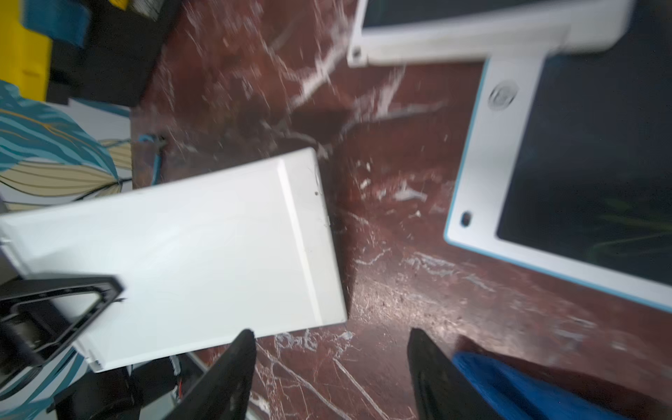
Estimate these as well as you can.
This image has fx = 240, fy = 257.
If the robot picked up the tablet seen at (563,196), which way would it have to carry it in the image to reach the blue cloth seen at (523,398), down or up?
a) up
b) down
b)
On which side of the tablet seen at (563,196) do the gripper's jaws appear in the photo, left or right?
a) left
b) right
a)
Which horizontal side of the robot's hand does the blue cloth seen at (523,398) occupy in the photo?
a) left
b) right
b)
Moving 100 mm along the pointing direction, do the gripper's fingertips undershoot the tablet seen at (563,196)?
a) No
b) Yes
a)
